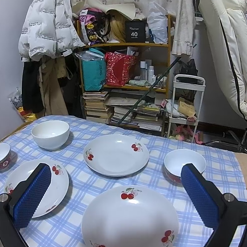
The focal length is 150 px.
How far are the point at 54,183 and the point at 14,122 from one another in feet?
3.982

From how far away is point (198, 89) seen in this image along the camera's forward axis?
80.3 cm

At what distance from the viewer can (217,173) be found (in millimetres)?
368

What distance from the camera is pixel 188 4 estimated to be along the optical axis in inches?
28.94

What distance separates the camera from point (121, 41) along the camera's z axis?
1.034 m

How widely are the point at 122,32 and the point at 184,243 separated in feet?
3.906

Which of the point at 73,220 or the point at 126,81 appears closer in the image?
the point at 73,220

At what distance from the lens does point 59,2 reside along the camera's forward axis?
0.809 metres

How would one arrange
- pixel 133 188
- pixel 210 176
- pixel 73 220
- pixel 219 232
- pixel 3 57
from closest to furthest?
pixel 219 232
pixel 73 220
pixel 133 188
pixel 210 176
pixel 3 57

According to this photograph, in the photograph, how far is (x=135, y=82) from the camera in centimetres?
112.6

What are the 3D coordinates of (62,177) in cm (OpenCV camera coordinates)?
(-15.5, 14.0, 35.8)

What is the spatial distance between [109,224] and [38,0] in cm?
127.5

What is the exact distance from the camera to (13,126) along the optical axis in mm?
1187

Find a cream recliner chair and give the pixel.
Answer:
(241,54)

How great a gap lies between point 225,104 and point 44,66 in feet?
5.222

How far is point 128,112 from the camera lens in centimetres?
112.5

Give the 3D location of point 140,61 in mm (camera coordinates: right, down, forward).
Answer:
(132, -458, 1082)

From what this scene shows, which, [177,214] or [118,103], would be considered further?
[118,103]
